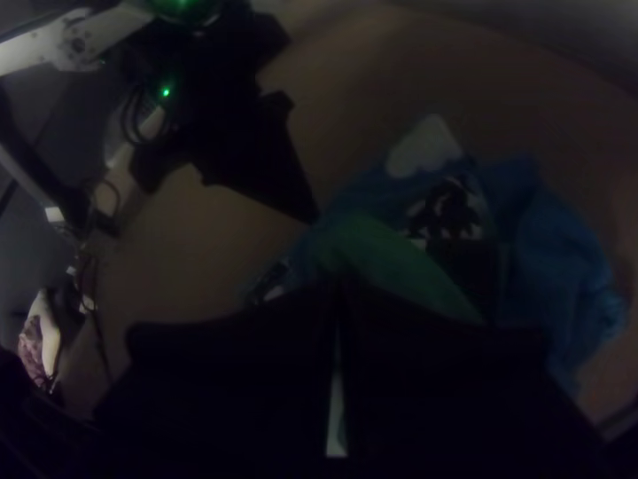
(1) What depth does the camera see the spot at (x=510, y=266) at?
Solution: 6.7 in
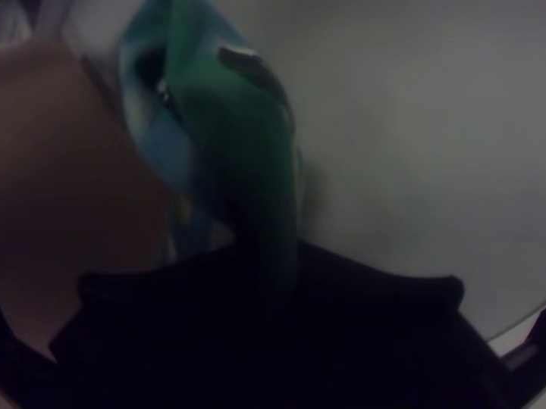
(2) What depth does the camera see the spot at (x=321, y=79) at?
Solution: 16.5 in
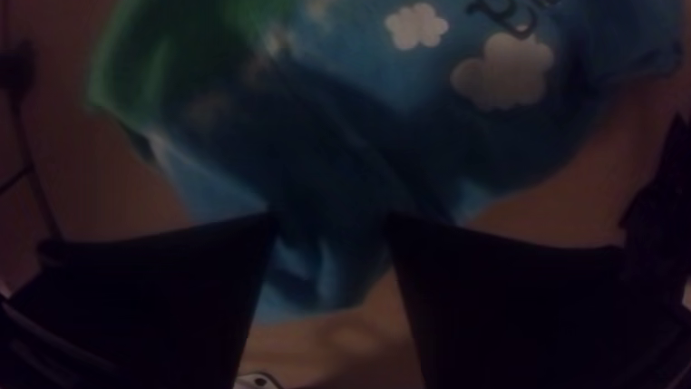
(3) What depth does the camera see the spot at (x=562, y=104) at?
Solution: 5.5 in
